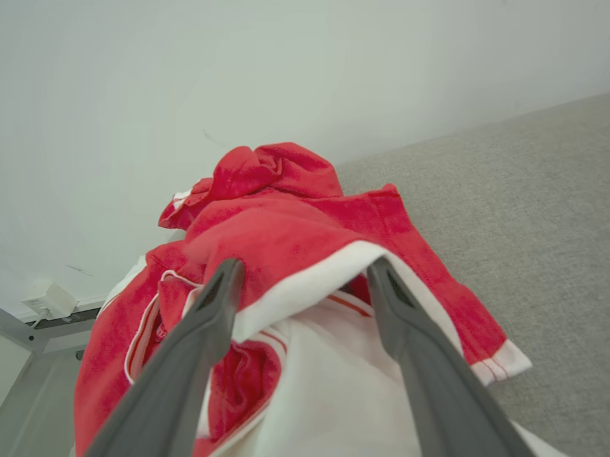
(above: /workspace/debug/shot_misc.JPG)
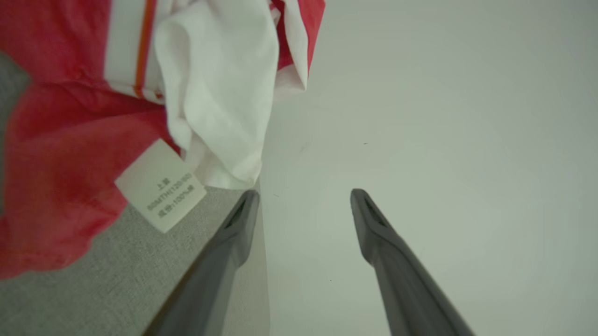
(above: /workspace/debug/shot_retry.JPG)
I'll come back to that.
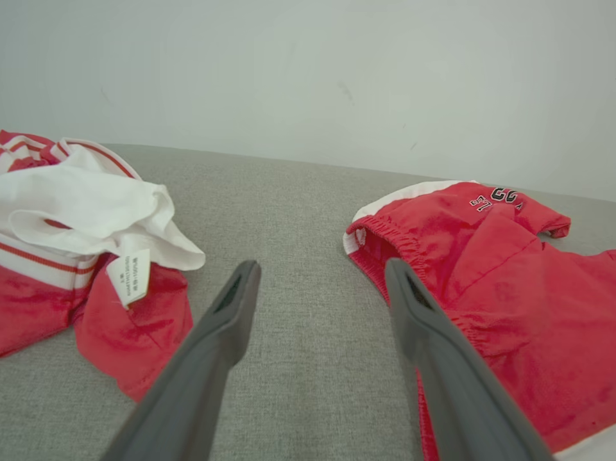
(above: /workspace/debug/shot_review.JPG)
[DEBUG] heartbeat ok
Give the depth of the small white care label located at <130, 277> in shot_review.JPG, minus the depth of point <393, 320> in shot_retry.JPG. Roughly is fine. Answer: 4 in.
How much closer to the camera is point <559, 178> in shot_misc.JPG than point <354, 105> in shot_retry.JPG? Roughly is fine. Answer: 13 in.
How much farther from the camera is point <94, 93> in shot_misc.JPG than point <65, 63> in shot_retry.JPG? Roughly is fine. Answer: 14 in.
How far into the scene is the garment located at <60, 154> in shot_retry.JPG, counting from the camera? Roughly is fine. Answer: 3 in.
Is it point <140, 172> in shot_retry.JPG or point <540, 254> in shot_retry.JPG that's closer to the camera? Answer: Point <140, 172> in shot_retry.JPG.
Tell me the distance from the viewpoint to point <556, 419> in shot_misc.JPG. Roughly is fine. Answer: 5 in.
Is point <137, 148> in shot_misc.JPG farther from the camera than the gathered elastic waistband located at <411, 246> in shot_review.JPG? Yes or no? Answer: Yes.
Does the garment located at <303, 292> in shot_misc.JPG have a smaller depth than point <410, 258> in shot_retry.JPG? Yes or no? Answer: No.
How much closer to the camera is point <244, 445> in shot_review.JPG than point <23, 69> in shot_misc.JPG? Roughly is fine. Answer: 10 in.
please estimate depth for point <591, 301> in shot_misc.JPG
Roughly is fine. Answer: 6 in.
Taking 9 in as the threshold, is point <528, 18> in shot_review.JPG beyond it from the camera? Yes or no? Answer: Yes.
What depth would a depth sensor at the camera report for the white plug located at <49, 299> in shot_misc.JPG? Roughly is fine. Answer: 28 in.
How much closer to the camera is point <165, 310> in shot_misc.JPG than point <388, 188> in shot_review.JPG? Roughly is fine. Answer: 8 in.
